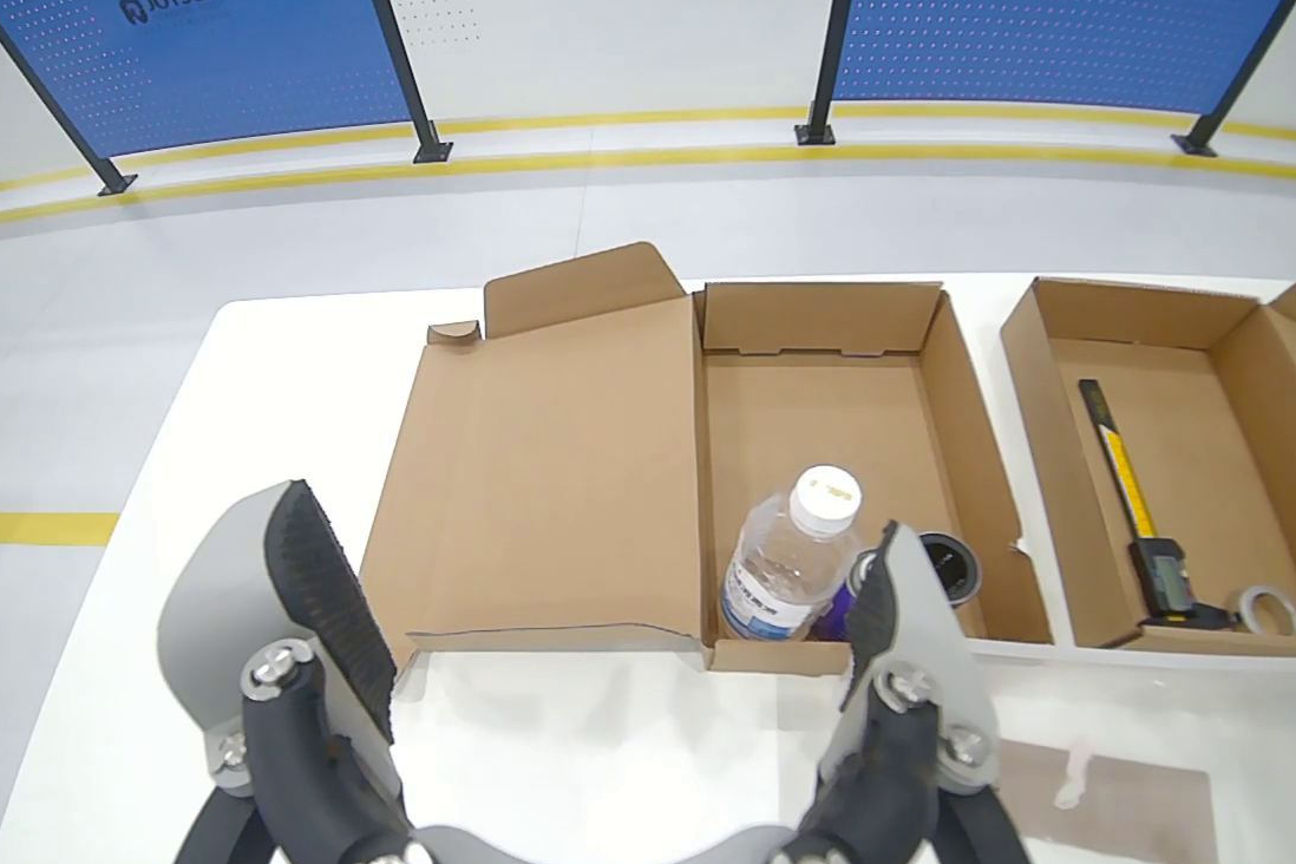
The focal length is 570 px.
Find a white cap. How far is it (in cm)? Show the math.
Position in the image: (828, 493)
Opposite edges: (808, 533), (841, 469)
Apparent size = sqrt((841 - 808)^2 + (533 - 469)^2) = 72 px
Actual size: about 3.4 cm
Distance from the camera = focal length * actual size / apparent size = 570 * 3.4 / 72 = 26.9 cm
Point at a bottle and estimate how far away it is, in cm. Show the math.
Position in the image: (796, 550)
Opposite edges: (745, 523), (840, 583)
Apparent size = sqrt((840 - 745)^2 + (583 - 523)^2) = 112 px
Actual size: about 5.9 cm
Distance from the camera = focal length * actual size / apparent size = 570 * 5.9 / 112 = 30.0 cm
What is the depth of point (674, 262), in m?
1.805
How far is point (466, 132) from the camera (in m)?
2.219
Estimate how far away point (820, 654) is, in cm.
35.1
